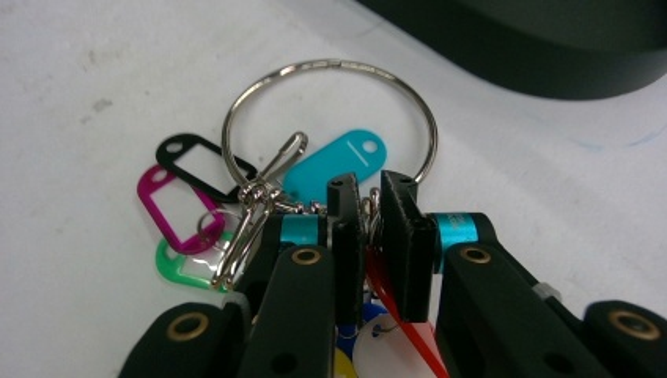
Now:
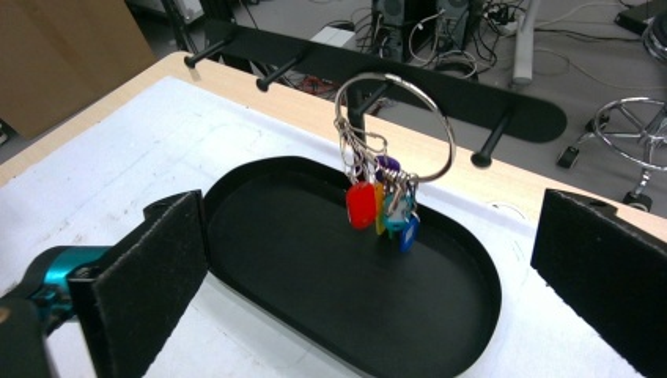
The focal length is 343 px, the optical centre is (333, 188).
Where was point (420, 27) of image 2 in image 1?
out of view
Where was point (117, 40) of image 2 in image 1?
out of view
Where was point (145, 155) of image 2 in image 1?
out of view
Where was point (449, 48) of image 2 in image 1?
out of view
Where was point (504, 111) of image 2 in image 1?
moved
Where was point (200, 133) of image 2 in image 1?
out of view
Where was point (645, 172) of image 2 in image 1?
out of view
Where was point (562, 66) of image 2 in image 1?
out of view
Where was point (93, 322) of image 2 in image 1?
on the gripper
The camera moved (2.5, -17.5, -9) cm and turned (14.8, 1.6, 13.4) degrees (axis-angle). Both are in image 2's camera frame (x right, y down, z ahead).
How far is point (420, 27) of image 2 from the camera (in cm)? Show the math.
Match in image 1: out of view, so can't triangulate
Estimated depth ≈ 157.4 cm
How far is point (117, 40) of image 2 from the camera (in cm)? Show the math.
Match in image 1: out of view, so can't triangulate
Estimated depth ≈ 165.1 cm
